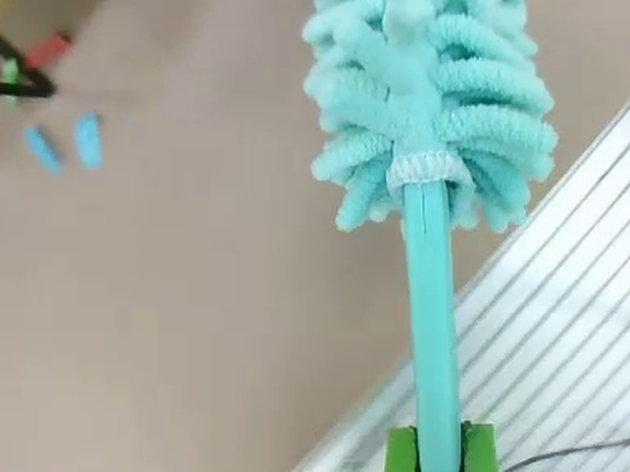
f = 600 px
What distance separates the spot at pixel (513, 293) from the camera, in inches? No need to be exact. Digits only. 26
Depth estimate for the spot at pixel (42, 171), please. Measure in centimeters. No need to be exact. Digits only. 52
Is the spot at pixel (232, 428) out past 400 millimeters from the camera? yes
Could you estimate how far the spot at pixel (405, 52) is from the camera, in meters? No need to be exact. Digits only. 0.12
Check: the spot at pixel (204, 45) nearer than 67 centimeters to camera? yes
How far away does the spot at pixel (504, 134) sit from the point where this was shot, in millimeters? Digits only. 122
